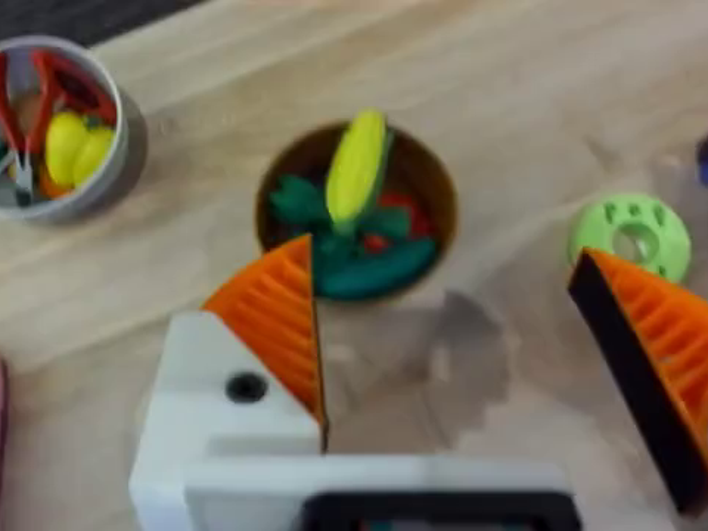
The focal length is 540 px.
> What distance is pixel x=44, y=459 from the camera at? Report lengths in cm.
around 41.9 centimeters
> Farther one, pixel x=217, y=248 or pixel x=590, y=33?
pixel x=590, y=33
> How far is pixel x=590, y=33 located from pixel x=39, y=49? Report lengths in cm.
around 53.1 centimeters
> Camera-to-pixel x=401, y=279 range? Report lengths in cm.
around 39.7 centimeters
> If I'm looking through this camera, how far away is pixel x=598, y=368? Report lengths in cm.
around 45.7 centimeters
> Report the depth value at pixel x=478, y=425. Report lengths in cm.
around 43.9 centimeters
